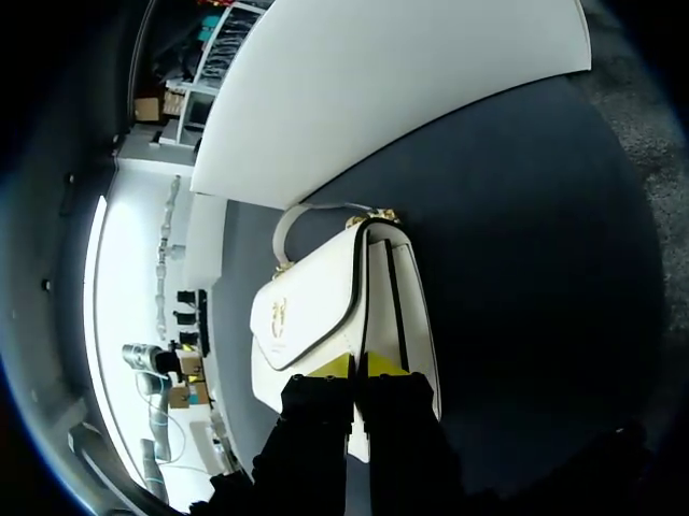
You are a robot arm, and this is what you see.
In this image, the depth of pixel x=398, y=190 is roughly 170 millimetres.
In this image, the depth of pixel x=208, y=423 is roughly 2087 millimetres.
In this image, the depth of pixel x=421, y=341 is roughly 124 millimetres.
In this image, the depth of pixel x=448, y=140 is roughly 138 millimetres.
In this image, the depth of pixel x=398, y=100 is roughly 134 millimetres.
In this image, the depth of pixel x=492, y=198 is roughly 116 millimetres.
